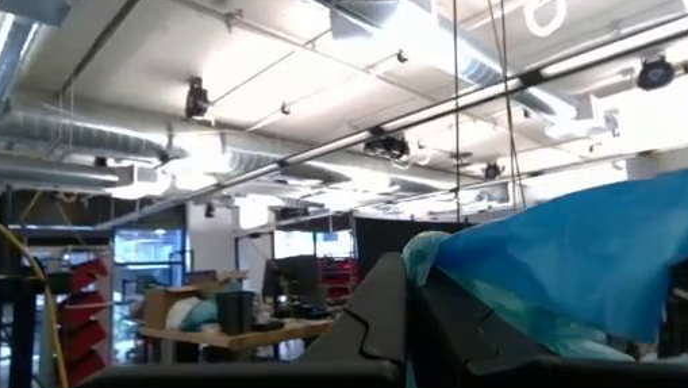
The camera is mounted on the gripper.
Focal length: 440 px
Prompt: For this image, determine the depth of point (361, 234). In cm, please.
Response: 342.5 cm

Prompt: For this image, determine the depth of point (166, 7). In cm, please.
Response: 295.4 cm

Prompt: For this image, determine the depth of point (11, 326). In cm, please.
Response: 105.5 cm

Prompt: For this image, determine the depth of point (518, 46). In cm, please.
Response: 348.0 cm

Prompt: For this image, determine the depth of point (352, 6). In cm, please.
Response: 230.4 cm

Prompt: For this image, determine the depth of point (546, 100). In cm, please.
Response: 383.3 cm

